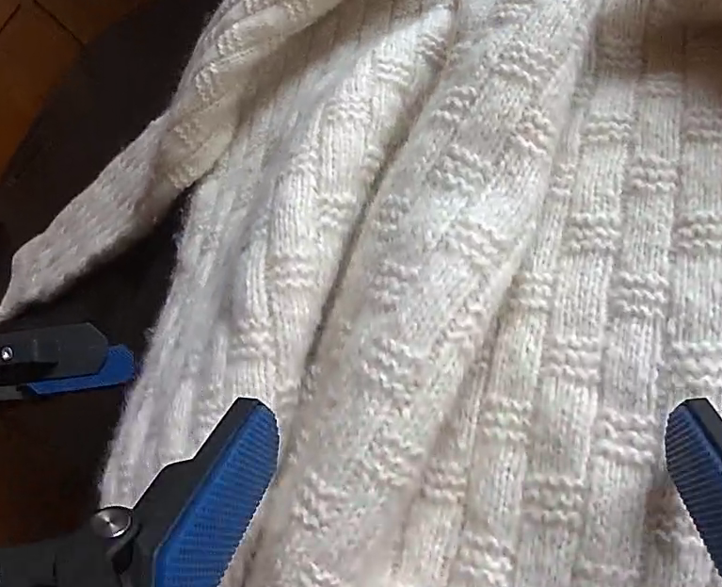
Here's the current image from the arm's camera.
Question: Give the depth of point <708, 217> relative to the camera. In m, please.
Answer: 0.134 meters

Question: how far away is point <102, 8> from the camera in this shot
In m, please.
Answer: 1.133 meters

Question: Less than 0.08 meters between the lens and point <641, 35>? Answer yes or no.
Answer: No

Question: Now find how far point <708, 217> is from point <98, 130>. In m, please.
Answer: 0.619 meters

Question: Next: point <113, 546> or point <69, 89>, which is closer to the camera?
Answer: Point <113, 546>

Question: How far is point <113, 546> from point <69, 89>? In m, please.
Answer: 0.957 meters

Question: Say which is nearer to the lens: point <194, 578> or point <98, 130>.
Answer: Point <194, 578>

